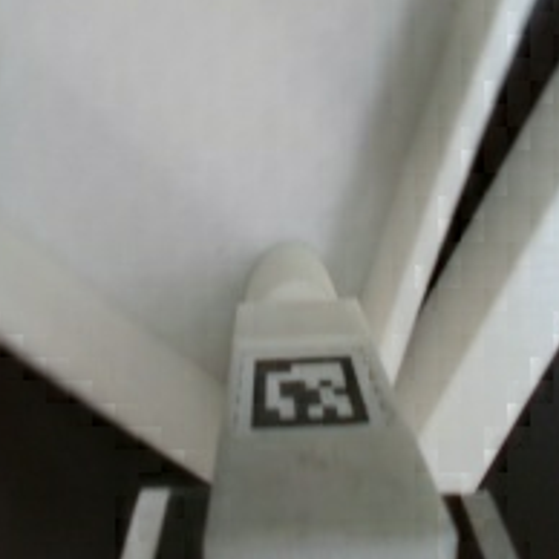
point (x=93, y=525) vs point (x=318, y=1) nearer = Point (x=318, y=1).
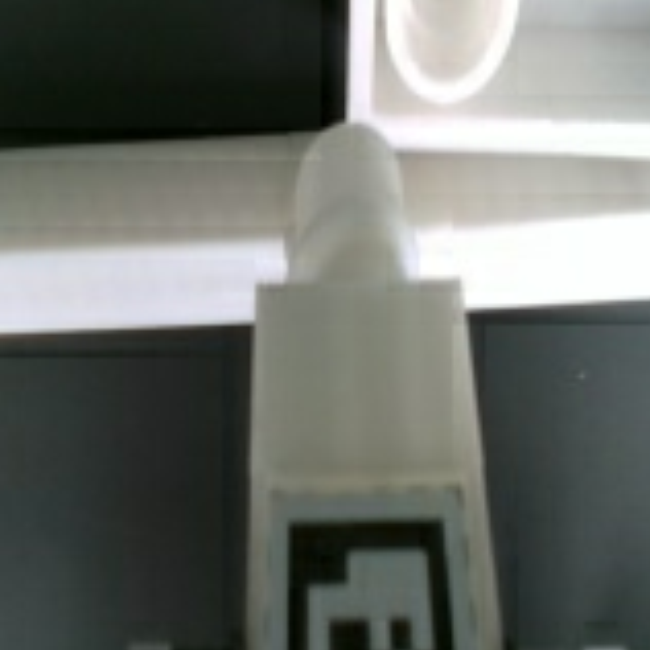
point (x=454, y=466) vs point (x=228, y=372) nearer = Point (x=454, y=466).
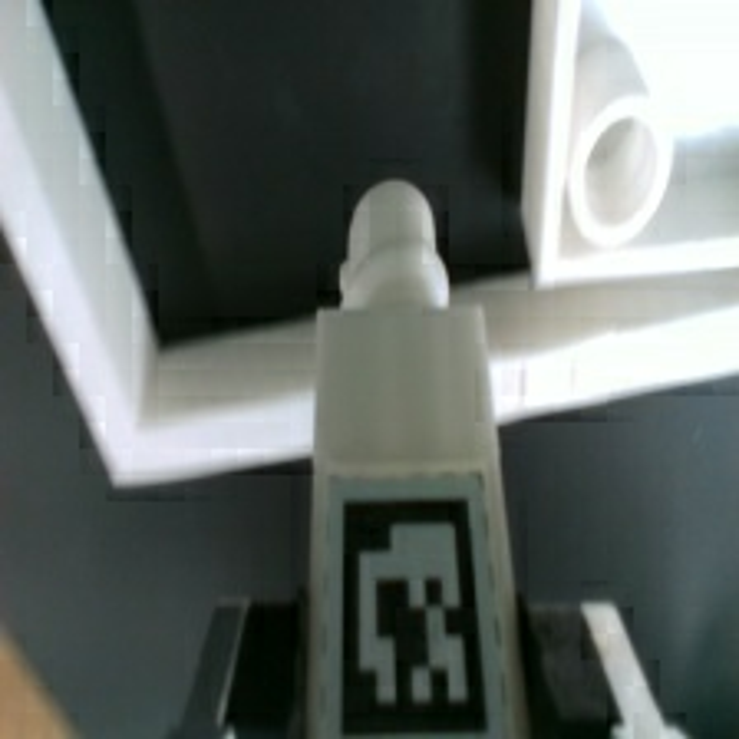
point (x=80, y=407) vs point (x=235, y=265) nearer = Point (x=235, y=265).
